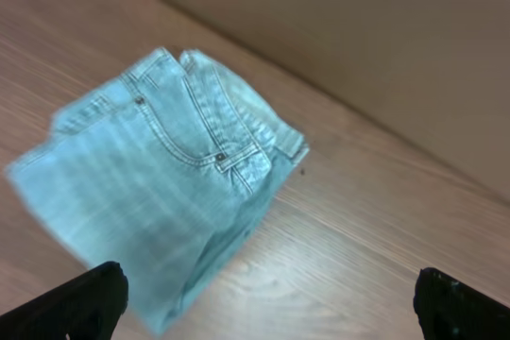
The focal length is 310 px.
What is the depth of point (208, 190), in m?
0.334
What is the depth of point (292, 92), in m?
0.433
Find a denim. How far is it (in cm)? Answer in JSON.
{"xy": [149, 180], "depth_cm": 32.6}
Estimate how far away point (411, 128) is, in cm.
40.7
